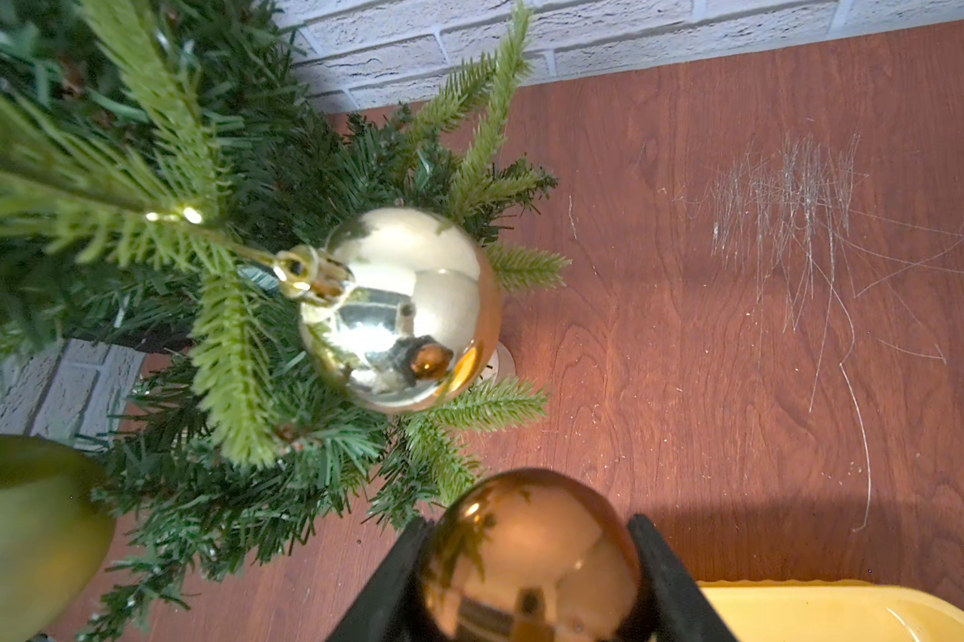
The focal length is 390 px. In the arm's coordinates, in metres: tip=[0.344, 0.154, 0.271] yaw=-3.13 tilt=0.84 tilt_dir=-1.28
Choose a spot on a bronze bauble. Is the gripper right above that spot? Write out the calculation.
Bronze bauble: at (527, 577)
Where the gripper would land: (535, 539)
Offset right in the picture ~ 0.009 m (measured parallel to the ground, though from here the point appears left of the landing spot)
Offset up in the picture ~ 0.001 m
Picture right, in the arm's axes = (cos(yaw), sin(yaw)) = (cos(-3.13), sin(-3.13)) = (-1.000, -0.012)
Picture up, in the arm's axes = (-sin(yaw), cos(yaw)) = (0.012, -1.000)
Move = offset right * picture right + offset up * picture up = 0.009 * (-1.000, -0.012) + 0.001 * (0.012, -1.000) = (-0.009, -0.001) m
Target = tip + move = (0.344, 0.154) + (-0.009, -0.001) = (0.335, 0.153) m
Length of the move = sqrt((-0.009)**2 + (-0.001)**2) = 0.009 m
Lined up (within 0.02 m)? 0.009 < 0.02, so yes
